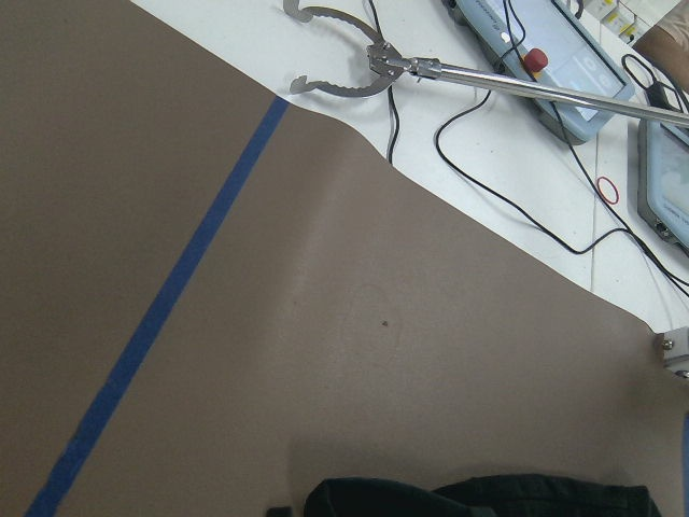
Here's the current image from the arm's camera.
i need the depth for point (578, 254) 60.1cm.
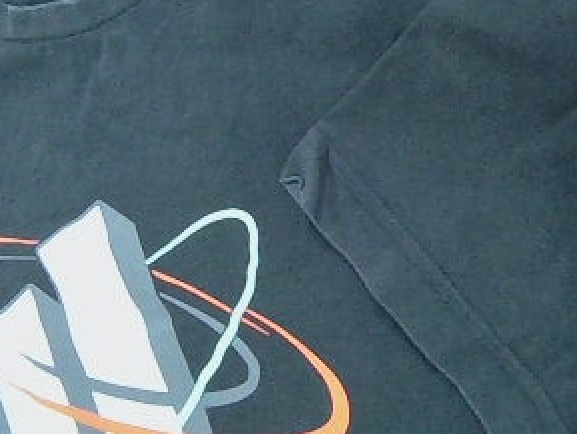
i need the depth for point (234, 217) 36.7cm.
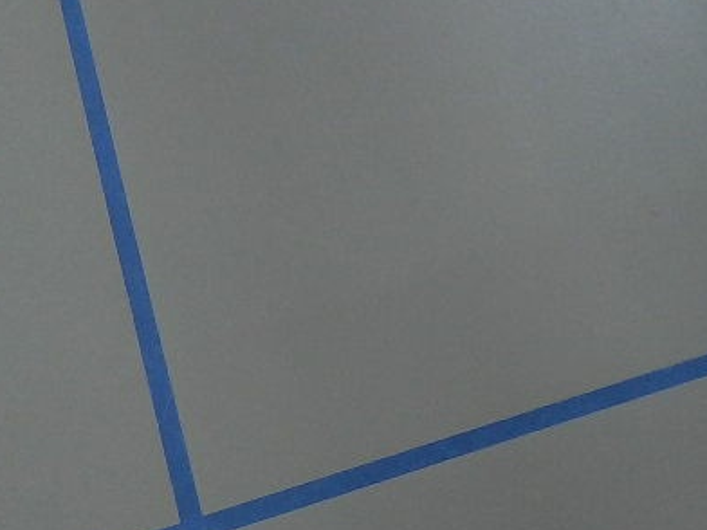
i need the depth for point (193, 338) 40.8cm.
